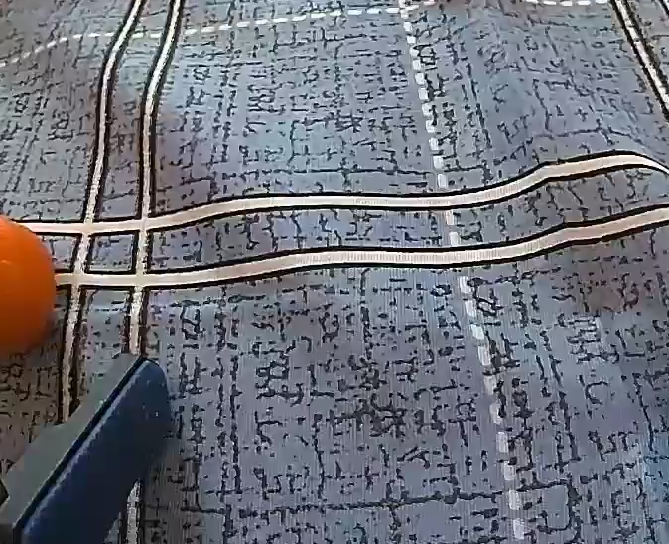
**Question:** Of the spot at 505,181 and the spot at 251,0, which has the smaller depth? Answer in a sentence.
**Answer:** Of the spot at 251,0 and the spot at 505,181, the one nearer the lens is the spot at 505,181.

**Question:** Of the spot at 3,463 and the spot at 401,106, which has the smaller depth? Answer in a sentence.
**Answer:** Of the spot at 401,106 and the spot at 3,463, the one nearer the lens is the spot at 3,463.

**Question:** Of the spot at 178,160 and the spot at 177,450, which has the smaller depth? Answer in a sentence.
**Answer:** Of the spot at 177,450 and the spot at 178,160, the one nearer the lens is the spot at 177,450.

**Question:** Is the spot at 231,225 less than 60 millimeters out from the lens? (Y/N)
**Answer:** N

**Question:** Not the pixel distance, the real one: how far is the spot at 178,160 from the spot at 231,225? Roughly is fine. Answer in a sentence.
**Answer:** The direct distance between the spot at 178,160 and the spot at 231,225 works out to 26 millimeters.

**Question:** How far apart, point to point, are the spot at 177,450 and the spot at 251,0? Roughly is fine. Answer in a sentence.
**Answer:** Going straight from the spot at 177,450 to the spot at 251,0 covers 134 millimeters.

